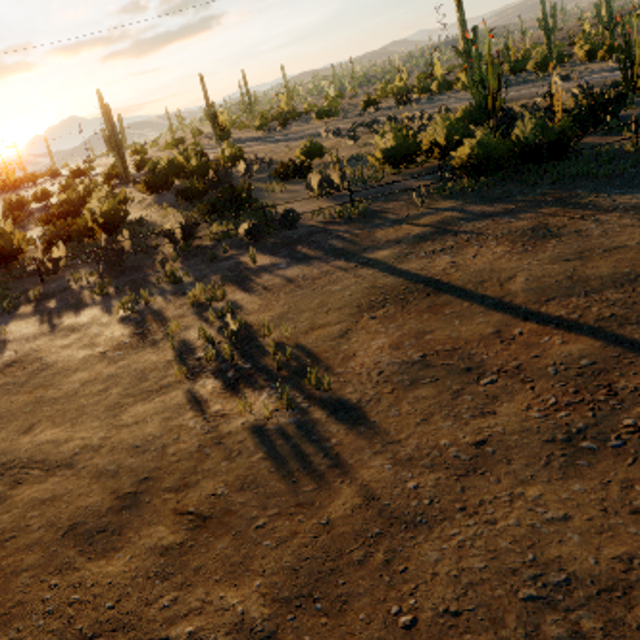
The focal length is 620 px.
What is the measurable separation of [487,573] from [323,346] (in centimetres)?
520

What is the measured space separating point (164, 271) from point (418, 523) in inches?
477

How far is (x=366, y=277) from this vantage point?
12934 mm

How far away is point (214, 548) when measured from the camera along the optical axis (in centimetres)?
596

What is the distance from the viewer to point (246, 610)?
5.15 meters

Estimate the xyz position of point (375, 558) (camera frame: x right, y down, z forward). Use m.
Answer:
(0.41, 2.00, 5.54)

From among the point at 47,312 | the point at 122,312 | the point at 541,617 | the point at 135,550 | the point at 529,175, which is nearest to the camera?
the point at 541,617

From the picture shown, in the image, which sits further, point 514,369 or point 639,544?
point 514,369

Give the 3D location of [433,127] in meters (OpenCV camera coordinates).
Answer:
(4.54, -8.12, 26.41)

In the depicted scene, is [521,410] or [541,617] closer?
[541,617]

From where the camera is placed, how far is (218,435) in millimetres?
7902

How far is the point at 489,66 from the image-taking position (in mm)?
29791

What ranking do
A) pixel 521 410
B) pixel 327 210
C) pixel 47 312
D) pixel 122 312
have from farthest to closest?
pixel 327 210, pixel 47 312, pixel 122 312, pixel 521 410

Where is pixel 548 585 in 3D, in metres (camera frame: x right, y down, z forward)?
(1.59, 1.89, 4.98)

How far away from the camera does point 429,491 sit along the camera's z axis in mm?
6221

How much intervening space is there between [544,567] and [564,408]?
2.42m

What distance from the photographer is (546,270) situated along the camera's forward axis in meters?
11.3

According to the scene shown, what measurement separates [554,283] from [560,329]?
1.80m

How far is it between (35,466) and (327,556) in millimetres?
4589

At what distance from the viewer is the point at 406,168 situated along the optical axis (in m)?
24.5

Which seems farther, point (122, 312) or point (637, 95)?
point (637, 95)

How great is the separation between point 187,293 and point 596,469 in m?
10.4

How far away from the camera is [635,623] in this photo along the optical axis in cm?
460
